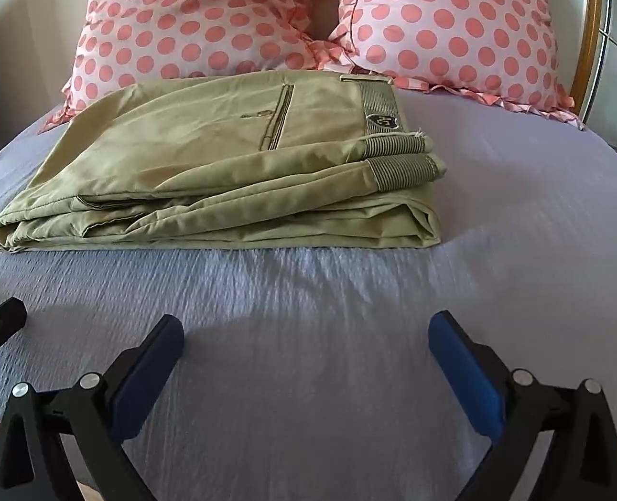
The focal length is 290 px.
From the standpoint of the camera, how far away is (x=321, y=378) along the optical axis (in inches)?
4.15

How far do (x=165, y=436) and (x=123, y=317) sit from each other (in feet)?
0.20

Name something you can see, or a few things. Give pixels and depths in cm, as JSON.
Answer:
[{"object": "pants", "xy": [221, 171], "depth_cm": 13.5}]

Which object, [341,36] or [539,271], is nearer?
[539,271]

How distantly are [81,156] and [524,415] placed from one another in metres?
0.30

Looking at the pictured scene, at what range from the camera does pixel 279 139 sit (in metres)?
0.18

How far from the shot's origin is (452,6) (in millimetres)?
251

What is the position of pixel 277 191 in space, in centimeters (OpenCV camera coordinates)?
(-1.4, -2.7, 13.0)

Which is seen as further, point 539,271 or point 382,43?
point 382,43

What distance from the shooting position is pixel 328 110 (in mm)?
212

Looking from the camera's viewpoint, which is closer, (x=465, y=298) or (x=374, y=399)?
(x=374, y=399)

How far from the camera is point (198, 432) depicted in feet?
0.29

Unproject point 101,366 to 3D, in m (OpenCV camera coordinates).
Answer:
(-0.093, 0.054, 0.102)

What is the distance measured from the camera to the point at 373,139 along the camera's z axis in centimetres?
14.0

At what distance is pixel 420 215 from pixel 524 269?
7.4 cm

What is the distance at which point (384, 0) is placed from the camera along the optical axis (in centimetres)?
28.3

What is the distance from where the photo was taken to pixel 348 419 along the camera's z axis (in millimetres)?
94

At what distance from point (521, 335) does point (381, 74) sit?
14.46 inches
